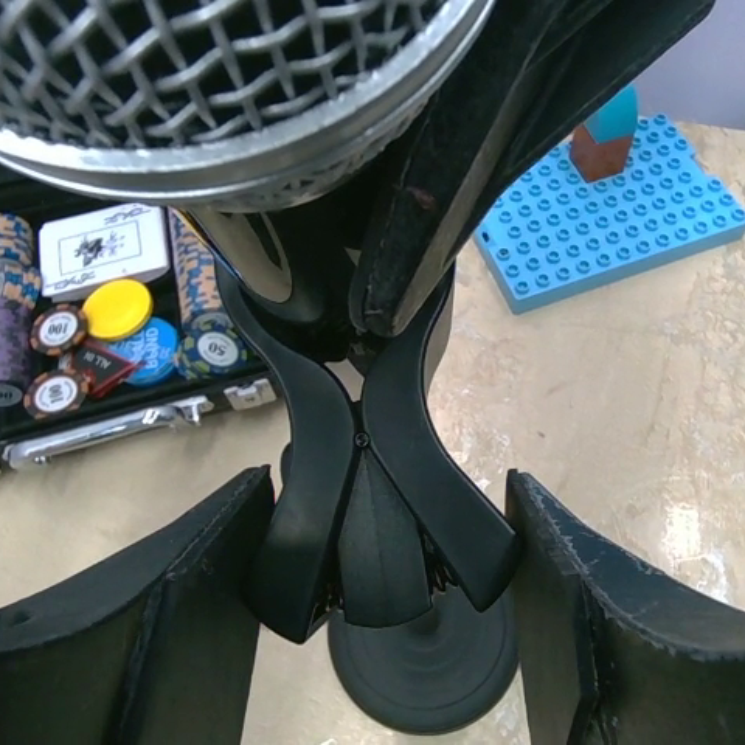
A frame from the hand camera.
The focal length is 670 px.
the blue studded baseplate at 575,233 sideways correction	5 inches to the right
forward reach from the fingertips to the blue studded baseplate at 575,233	13 inches
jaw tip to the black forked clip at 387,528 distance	1 inch
